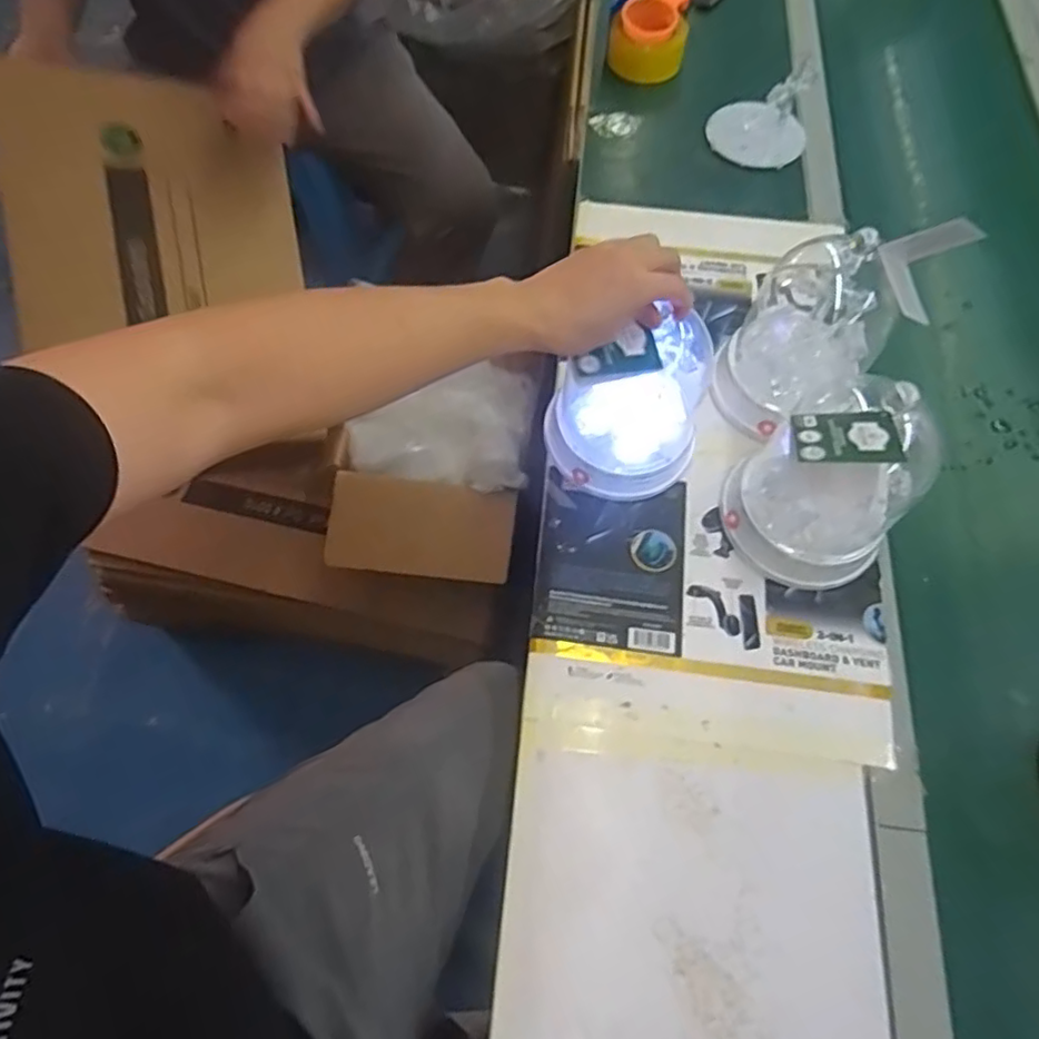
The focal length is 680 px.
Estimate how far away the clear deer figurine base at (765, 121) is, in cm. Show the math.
Endpoints: (705, 139), (814, 78)
Physical size ≈ 16.7 cm
Size in pixels = √((814 - 705)² + (139 - 78)²) = 125 px
Distance = focal length × physical size / size in pixels = 680 × 16.7 / 125 = 90.8 cm
